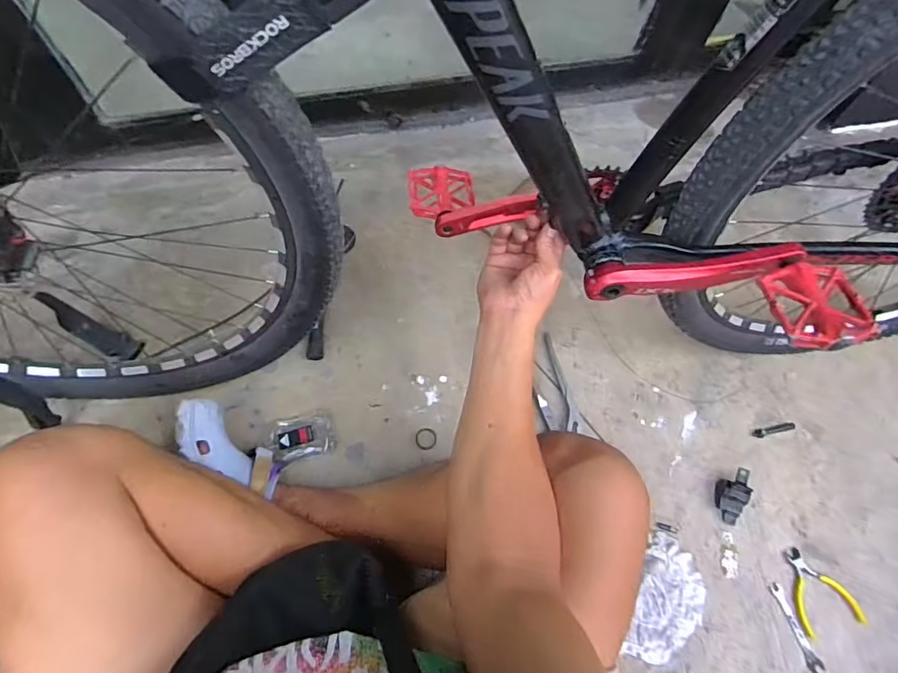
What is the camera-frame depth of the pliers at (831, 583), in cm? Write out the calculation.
Opposite edges: (789, 547), (815, 637)
Physical size parallel to the image plane ≈ 13.8 cm
Size in pixels = √((815 - 789)² + (637 - 547)²) = 94 px
Focal length ≈ 490 px
Depth = focal length · physical size / size in pixels = 490 · 13.8 / 94 = 71.9 cm
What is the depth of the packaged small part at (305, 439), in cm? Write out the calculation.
Opposite edges: (267, 448), (334, 434)
Physical size parallel to the image plane ≈ 10.4 cm
Size in pixels = √((334 - 267)² + (448 - 434)²) = 68 px
Depth = focal length · physical size / size in pixels = 490 · 10.4 / 68 = 74.9 cm
